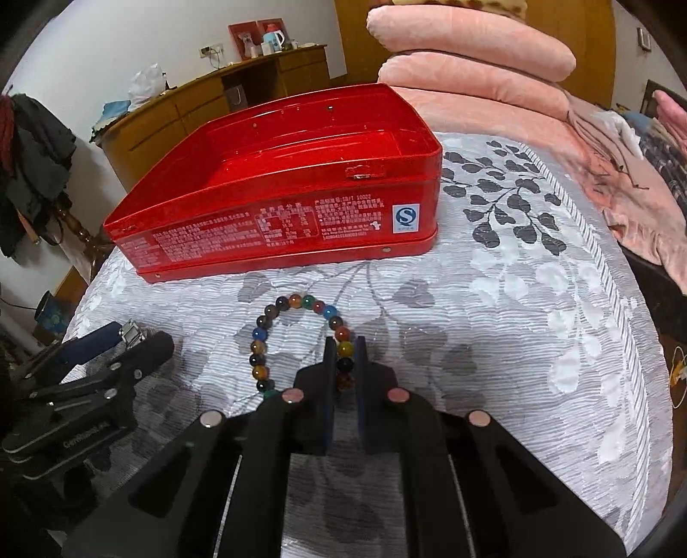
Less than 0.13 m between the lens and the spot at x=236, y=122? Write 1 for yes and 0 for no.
0

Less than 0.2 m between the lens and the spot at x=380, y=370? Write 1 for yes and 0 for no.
1

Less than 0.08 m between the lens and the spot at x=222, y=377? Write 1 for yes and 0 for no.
0

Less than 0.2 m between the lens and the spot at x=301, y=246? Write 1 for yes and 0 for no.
1

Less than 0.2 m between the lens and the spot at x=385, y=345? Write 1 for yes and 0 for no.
1

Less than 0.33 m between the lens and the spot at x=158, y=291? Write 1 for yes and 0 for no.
1

